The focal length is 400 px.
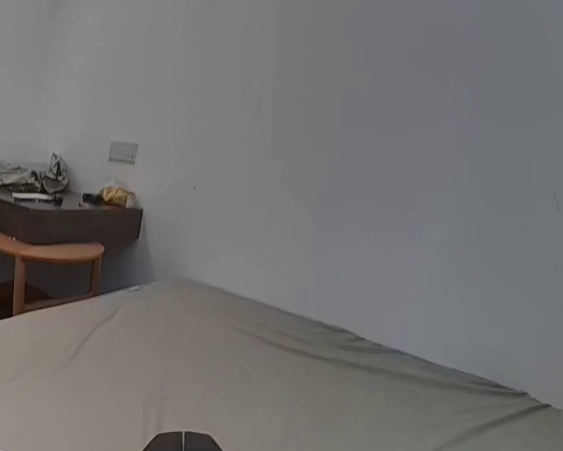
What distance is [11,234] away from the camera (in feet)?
4.038

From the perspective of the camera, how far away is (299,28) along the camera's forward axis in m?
1.465

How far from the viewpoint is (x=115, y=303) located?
1163mm

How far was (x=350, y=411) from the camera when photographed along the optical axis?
2.844 feet

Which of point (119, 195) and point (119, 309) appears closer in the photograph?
point (119, 309)

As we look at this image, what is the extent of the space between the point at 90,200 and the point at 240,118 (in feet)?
2.435

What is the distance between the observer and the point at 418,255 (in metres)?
1.342

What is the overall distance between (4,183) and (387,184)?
1630 millimetres

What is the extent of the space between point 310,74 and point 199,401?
120.8 centimetres

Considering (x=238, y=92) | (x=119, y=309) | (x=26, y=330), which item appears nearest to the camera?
(x=26, y=330)

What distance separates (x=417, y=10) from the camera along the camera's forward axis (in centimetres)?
130.9

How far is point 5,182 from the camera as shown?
1.501 meters

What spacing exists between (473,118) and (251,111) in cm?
83.3

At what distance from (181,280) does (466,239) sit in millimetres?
1105

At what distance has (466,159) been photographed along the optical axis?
128.1 centimetres

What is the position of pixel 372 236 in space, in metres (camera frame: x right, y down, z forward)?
(0.324, 0.036, 1.398)

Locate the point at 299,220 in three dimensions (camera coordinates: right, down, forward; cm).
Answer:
(6.7, -2.0, 149.0)

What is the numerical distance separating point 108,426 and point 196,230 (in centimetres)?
111.1

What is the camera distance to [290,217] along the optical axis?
1499 mm

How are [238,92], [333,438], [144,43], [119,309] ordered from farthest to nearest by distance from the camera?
[144,43] > [238,92] > [119,309] > [333,438]

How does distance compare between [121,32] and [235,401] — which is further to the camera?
[121,32]

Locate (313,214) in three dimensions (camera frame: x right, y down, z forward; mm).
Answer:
(121, -43, 1469)

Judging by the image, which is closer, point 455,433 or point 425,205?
point 455,433
